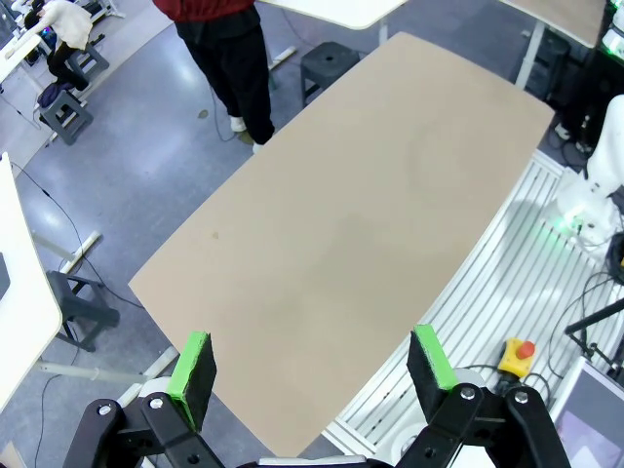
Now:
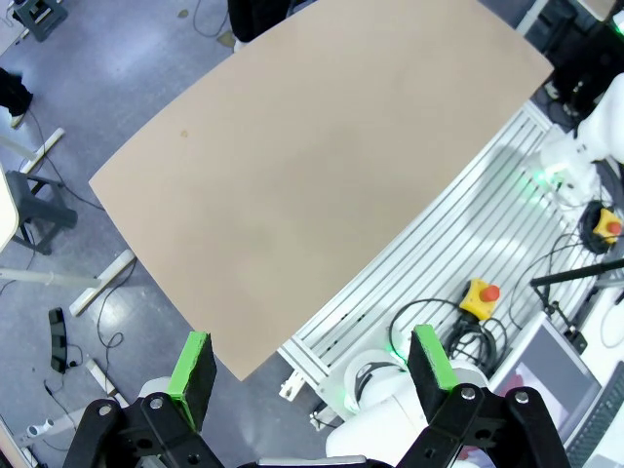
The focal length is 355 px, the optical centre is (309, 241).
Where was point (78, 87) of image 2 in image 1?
[110, 190]
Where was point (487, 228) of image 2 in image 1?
[516, 286]
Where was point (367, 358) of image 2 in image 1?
[410, 432]
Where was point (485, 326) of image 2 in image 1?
[525, 382]
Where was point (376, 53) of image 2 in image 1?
[385, 136]
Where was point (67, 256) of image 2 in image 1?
[112, 353]
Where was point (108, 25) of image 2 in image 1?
[133, 129]
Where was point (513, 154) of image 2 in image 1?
[531, 208]
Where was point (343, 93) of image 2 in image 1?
[359, 180]
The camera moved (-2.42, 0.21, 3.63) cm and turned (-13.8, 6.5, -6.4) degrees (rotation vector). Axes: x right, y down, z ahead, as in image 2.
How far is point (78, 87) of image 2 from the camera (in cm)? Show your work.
Same point in image 1: (110, 190)
Lens distortion: too large to triangulate
Depth by eye: about 181.7 cm
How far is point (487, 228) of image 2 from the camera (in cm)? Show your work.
Same point in image 1: (516, 286)
Lens distortion: too large to triangulate
Depth by eye: about 85.4 cm
